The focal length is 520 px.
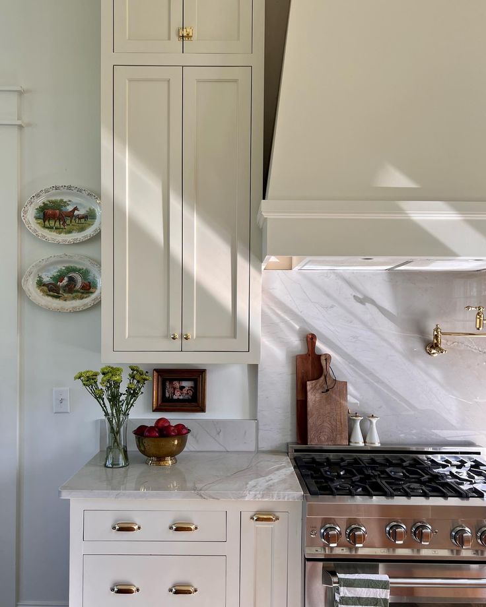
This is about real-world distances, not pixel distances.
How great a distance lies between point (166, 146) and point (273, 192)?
506 millimetres

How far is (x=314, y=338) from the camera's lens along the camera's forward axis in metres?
2.31

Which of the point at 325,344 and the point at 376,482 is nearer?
the point at 376,482

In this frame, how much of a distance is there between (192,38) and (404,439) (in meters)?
1.89

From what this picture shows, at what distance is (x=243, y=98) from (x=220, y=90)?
0.31 feet

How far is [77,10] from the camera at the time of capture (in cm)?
235

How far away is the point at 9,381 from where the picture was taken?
234 cm

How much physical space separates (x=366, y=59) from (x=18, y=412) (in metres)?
2.03

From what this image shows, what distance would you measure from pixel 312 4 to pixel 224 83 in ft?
1.42

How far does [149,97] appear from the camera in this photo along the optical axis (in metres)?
2.03

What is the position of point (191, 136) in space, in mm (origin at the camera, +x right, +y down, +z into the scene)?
(-199, -647, 2031)

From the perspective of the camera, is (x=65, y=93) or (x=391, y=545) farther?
(x=65, y=93)

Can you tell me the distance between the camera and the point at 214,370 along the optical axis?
7.71 feet

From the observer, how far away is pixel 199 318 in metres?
2.05

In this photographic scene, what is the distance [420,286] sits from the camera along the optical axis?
2.33 metres

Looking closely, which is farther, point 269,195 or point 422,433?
point 422,433

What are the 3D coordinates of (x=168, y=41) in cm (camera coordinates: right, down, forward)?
(-29, -101, 202)

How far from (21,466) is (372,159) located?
1976 mm

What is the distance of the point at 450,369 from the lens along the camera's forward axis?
233cm

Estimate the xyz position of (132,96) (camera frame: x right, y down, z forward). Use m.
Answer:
(-0.43, -0.80, 2.03)

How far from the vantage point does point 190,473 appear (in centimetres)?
198
